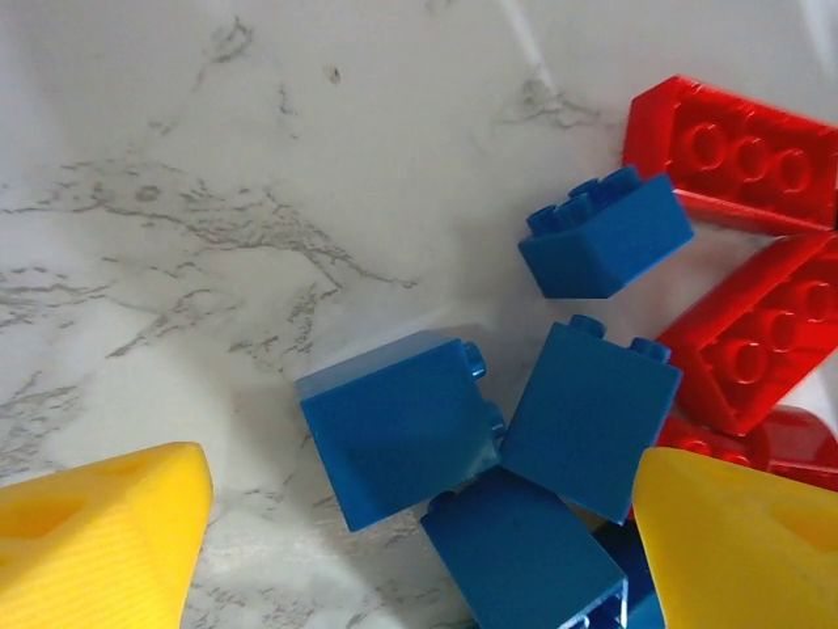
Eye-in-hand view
Prompt: To reach the blue lego seen at <592, 243> in this image, which way should the blue brick seen at <597, 396> go vertically?
(A) up
(B) down
Response: (A) up

Prompt: Are the robot's fingers to the right of the blue brick seen at <597, 396>?
(A) Yes
(B) No
Response: (B) No

Prompt: Which direction should the gripper move sideways to line up with the blue lego seen at <592, 243>?
(A) left
(B) right
Response: (B) right

